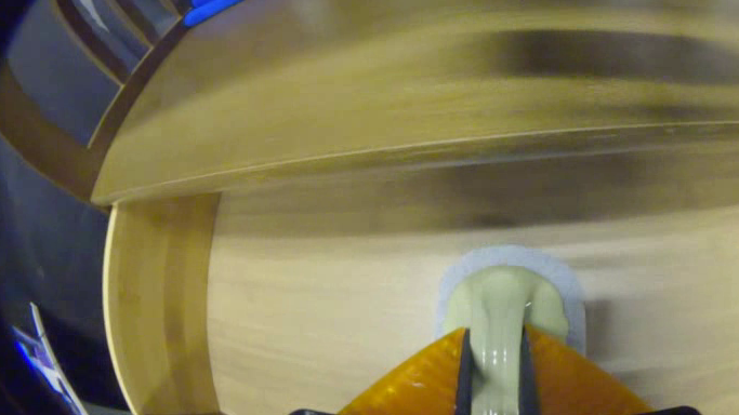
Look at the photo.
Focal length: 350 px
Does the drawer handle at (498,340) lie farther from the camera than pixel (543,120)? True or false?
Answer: True.
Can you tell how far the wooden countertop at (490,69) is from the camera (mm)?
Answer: The wooden countertop at (490,69) sits about 91 millimeters away.
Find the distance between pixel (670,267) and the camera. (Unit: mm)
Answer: 126 millimeters from the camera.
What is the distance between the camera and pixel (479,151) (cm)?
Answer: Depth: 8.6 centimeters.
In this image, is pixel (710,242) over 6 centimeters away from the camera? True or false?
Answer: True.
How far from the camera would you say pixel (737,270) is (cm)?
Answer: 10.2 centimeters from the camera.
